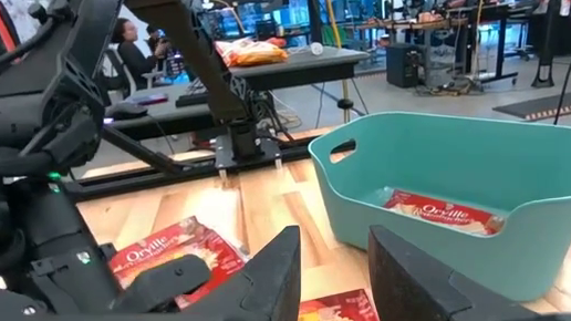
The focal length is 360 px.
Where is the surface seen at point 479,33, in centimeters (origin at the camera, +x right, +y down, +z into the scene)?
(213.6, -139.0, 386.7)

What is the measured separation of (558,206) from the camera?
24.2cm

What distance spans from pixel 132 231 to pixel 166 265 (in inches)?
14.15

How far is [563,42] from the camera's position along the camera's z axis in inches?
154.86

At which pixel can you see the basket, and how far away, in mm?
[506, 254], 273 mm

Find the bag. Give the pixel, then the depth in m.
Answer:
(439,213), 0.421 m

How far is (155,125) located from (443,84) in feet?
12.75

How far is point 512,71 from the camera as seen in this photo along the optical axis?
163.60 inches

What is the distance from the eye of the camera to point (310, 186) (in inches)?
23.41

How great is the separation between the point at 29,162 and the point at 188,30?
0.30 metres

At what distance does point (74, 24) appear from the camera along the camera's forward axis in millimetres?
309

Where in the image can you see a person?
(131, 42)

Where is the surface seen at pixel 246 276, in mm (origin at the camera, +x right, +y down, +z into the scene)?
(-8, 23, 71)

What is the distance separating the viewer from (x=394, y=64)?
455.6 centimetres

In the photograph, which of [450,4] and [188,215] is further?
[450,4]

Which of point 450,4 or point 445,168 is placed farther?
point 450,4

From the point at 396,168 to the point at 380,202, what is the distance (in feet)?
0.17

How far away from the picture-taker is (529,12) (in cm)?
383.1

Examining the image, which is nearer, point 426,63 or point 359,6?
point 426,63

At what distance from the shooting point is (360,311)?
323mm
